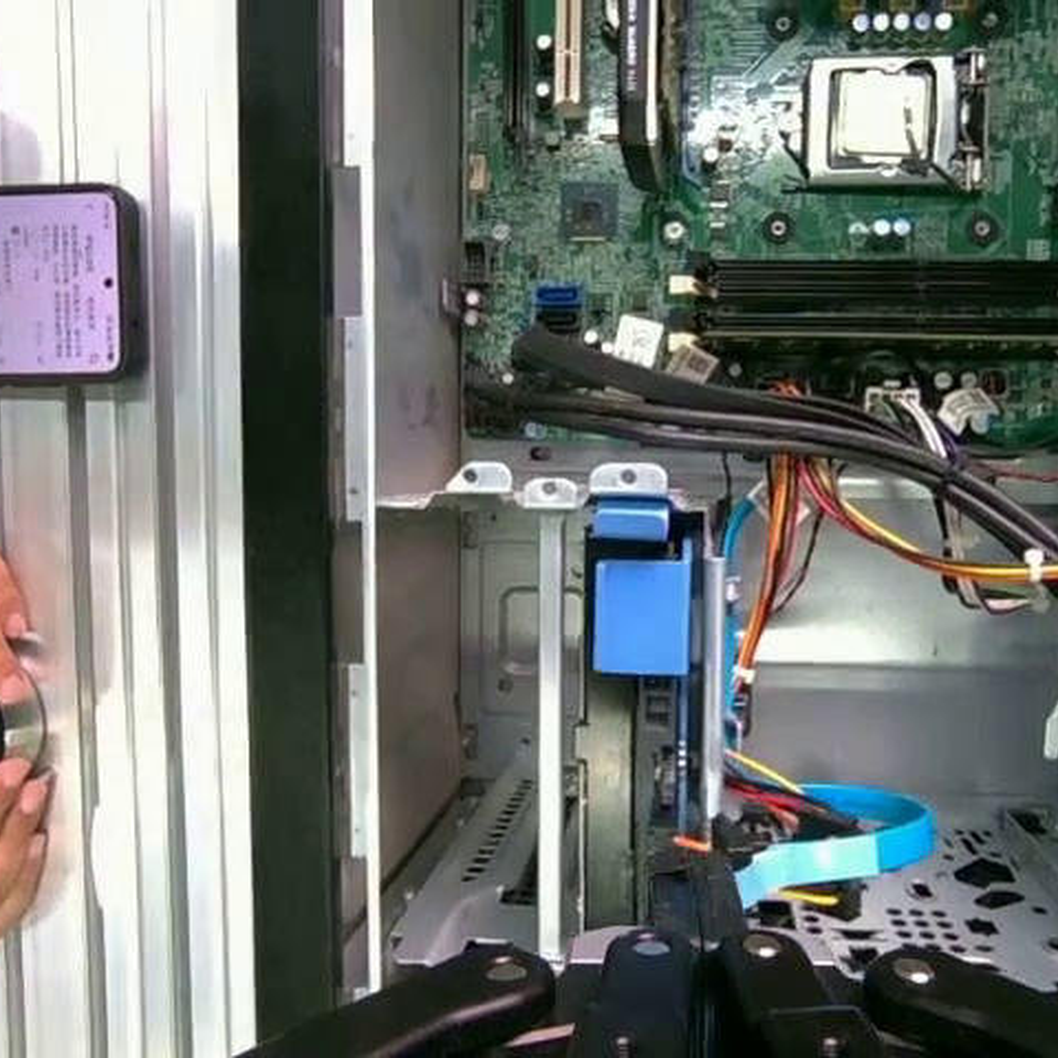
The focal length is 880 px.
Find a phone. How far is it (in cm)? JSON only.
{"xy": [29, 283], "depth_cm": 35.2}
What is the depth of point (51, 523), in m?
0.37
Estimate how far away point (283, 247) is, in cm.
18.1
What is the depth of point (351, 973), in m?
0.20
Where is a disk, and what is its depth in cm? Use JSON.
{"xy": [642, 613], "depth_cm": 19.6}
